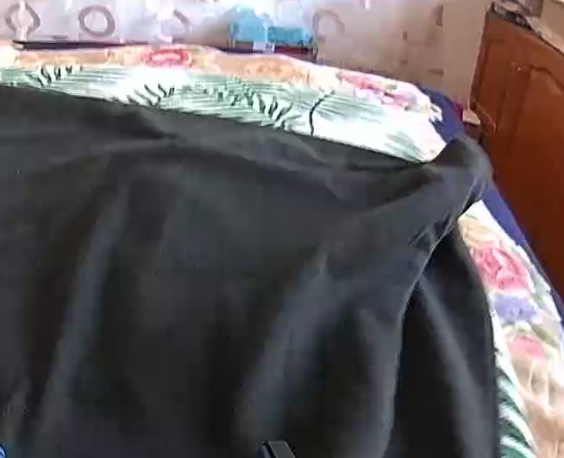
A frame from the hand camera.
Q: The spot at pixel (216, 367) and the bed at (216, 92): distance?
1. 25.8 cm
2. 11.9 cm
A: 1.
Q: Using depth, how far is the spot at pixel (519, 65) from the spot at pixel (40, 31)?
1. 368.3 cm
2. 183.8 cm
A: 2.
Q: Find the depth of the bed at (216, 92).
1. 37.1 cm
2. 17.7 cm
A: 1.
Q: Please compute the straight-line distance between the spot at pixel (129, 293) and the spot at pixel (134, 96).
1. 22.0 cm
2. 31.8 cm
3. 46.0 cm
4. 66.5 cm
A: 1.
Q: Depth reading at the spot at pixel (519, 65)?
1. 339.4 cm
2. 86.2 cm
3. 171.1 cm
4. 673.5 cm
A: 3.
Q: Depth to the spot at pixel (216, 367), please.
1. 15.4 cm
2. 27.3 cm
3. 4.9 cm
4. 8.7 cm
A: 1.
